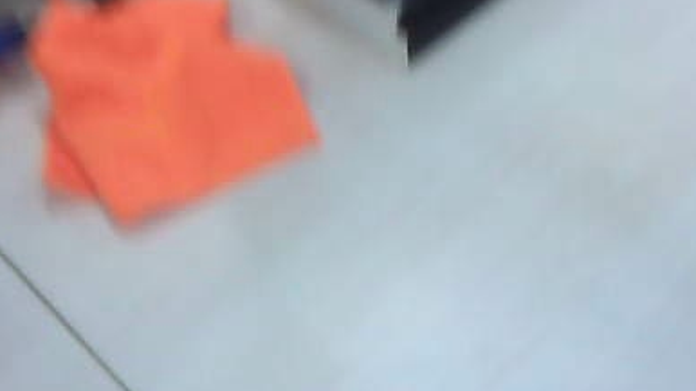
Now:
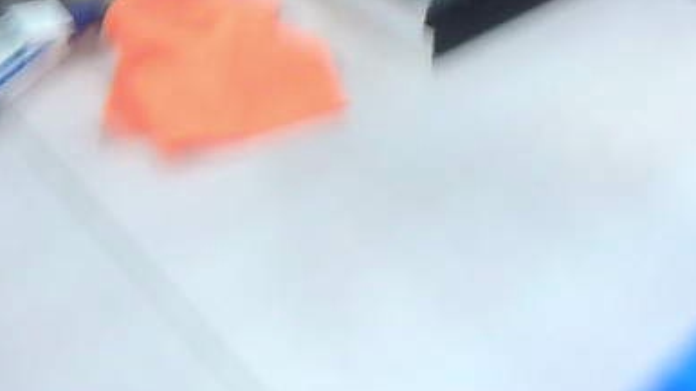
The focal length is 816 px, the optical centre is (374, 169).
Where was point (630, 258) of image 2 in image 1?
[643, 316]
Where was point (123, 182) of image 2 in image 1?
[77, 265]
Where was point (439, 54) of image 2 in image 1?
[416, 53]
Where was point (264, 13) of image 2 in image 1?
[211, 23]
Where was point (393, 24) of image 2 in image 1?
[363, 20]
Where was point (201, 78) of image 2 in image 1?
[149, 121]
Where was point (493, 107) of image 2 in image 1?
[481, 121]
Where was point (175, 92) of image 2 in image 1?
[123, 144]
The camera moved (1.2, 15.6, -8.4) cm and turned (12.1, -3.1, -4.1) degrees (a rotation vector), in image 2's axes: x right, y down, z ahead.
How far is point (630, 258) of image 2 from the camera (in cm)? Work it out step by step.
In image 1: (643, 316)
Lens distortion: small
Without the rotation = (643, 316) rotated by (-12.1, 3.1, 4.1) degrees = (694, 532)
Shift in y = 532 − 258 = 274 px
Pixels from centre = 532 − 169 = 363 px
Depth = (focal length × move down − pixels from centre × move ahead) / shift = (816 × 15.6 − 363 × (-8.4)) / 274 = (12729.6 − (-3049.2)) / 274 = 15778.8 / 274 = 57.6 cm
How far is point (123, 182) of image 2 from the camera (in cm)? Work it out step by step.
In image 1: (77, 265)
Lens distortion: small
Without the rotation = (77, 265) rotated by (-12.1, 3.1, 4.1) degrees = (101, 422)
Shift in y = 422 − 182 = 240 px
Pixels from centre = 422 − 169 = 253 px
Depth = (focal length × move down − pixels from centre × move ahead) / shift = (816 × 15.6 − 253 × (-8.4)) / 240 = (12729.6 − (-2125.2)) / 240 = 14854.8 / 240 = 61.9 cm
